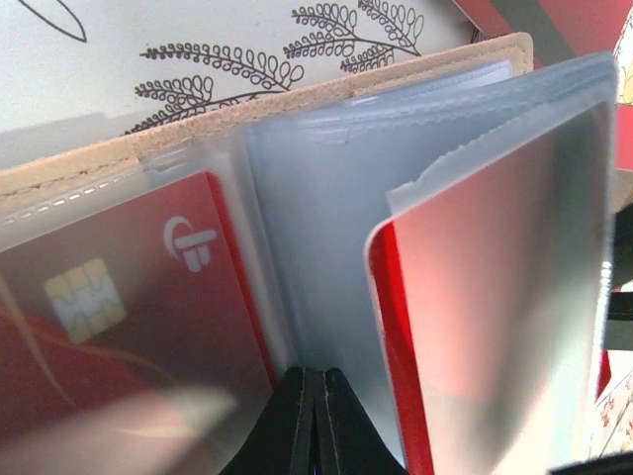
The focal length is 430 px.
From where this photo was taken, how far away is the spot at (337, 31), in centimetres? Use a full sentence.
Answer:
The distance between the lens and the spot at (337, 31) is 8.4 centimetres.
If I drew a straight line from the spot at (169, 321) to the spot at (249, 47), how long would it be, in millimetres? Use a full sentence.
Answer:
A straight line from the spot at (169, 321) to the spot at (249, 47) would be 49 millimetres long.
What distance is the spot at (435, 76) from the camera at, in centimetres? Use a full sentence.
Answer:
In camera coordinates, the spot at (435, 76) has a depth of 9.7 centimetres.
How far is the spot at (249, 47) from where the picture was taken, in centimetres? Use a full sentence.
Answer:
The z-distance from the camera to the spot at (249, 47) is 7.4 centimetres.
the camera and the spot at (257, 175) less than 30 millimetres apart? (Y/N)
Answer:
N
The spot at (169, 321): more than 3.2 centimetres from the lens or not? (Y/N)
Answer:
Y
